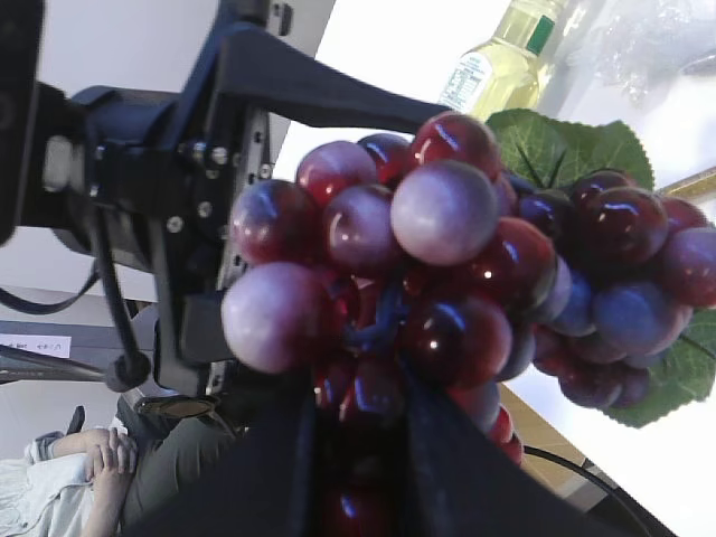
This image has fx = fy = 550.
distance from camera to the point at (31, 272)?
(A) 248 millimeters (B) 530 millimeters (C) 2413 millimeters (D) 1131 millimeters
(D) 1131 millimeters
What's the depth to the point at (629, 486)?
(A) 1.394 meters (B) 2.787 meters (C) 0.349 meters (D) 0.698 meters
(C) 0.349 meters
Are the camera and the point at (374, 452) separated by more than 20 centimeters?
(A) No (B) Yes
(A) No
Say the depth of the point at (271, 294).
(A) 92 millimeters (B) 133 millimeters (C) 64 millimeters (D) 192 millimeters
(A) 92 millimeters
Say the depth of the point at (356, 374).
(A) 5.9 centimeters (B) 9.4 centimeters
(B) 9.4 centimeters
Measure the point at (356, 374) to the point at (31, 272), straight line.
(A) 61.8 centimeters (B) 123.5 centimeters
(B) 123.5 centimeters
